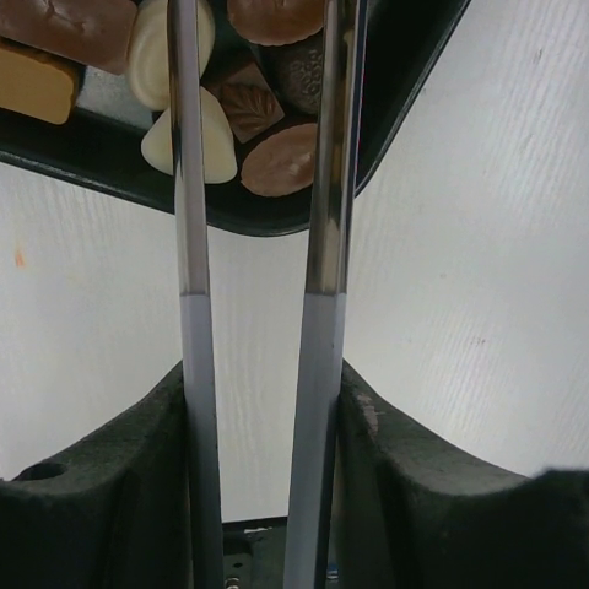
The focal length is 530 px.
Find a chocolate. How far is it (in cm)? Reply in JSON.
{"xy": [80, 30], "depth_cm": 15.0}
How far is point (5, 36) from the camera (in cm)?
14.8
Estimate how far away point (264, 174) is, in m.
0.18
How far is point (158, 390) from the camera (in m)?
0.11
